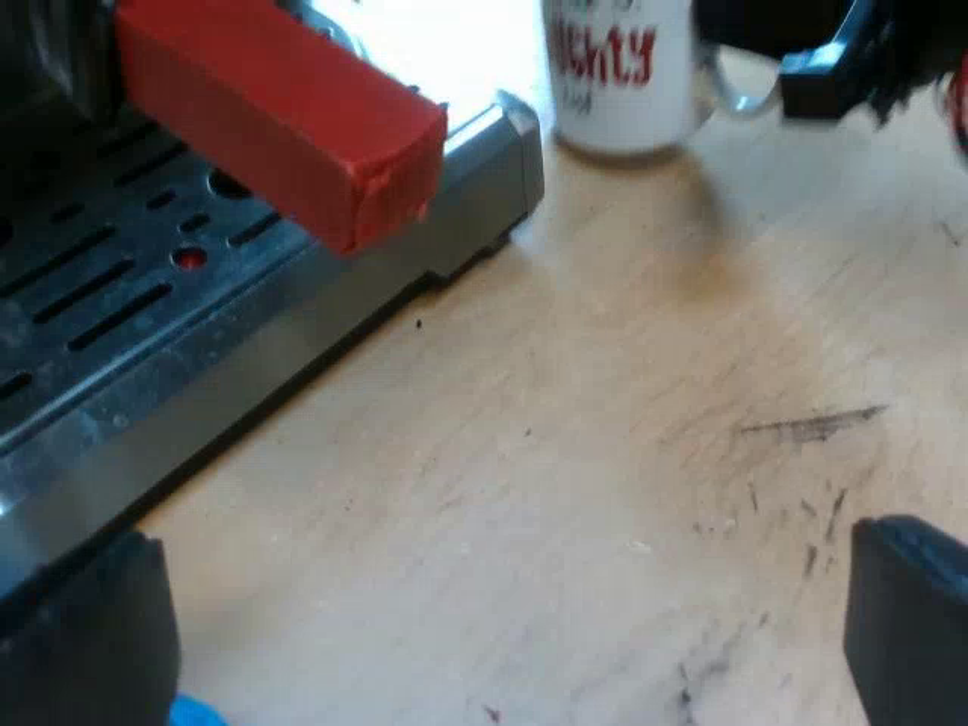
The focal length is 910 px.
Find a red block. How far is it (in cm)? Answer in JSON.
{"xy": [304, 121], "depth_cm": 11.9}
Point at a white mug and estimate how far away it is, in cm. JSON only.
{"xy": [637, 82], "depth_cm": 40.0}
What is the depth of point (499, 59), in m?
0.496
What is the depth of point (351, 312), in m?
0.325
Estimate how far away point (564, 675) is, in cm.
28.0
